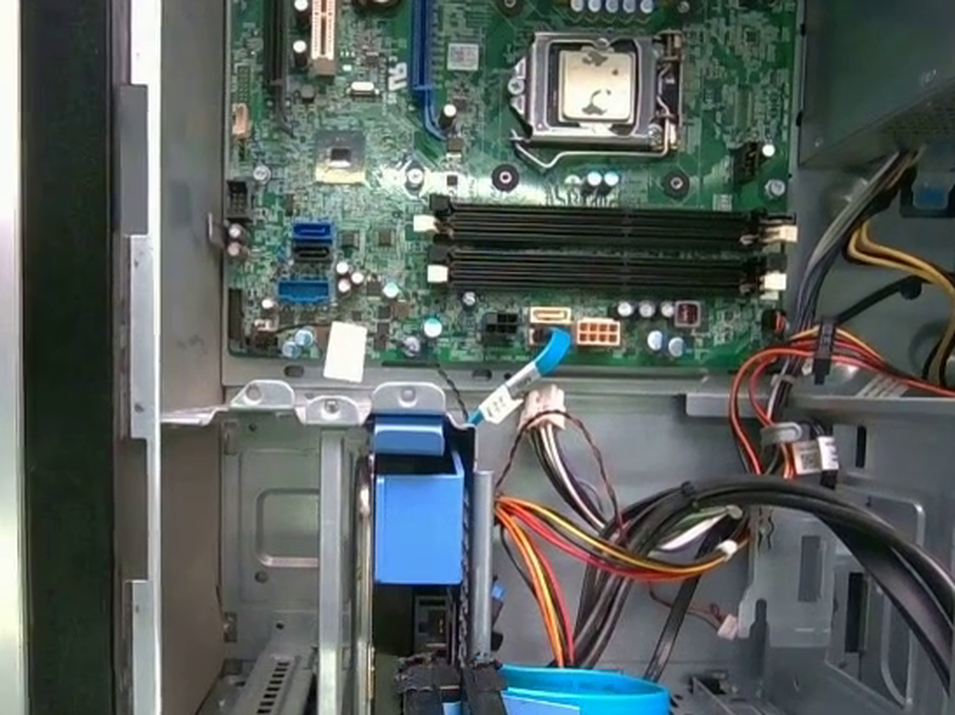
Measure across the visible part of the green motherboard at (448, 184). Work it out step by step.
Actual size: about 24.5 cm
Opposite edges: (226, 184), (786, 184)
Size in the image = 786 - 226 = 560 px
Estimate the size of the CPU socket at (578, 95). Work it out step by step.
Actual size: about 7.4 cm
Opposite edges: (510, 95), (680, 95)
Size in the image = 680 - 510 = 170 px
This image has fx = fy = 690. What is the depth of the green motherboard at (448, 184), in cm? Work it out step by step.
Depth = focal length * actual size / size in the image = 690 * 24.5 / 560 = 30.2 cm
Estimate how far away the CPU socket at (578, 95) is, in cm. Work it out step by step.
Depth = focal length * actual size / size in the image = 690 * 7.4 / 170 = 30.0 cm
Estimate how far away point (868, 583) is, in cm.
30.8
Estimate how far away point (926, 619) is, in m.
0.201
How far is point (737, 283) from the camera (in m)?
0.300
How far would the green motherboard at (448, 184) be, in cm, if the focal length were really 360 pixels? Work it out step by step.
Depth = focal length * actual size / size in the image = 360 * 24.5 / 560 = 15.8 cm
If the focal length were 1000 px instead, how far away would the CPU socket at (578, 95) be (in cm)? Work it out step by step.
Depth = focal length * actual size / size in the image = 1000 * 7.4 / 170 = 43.5 cm
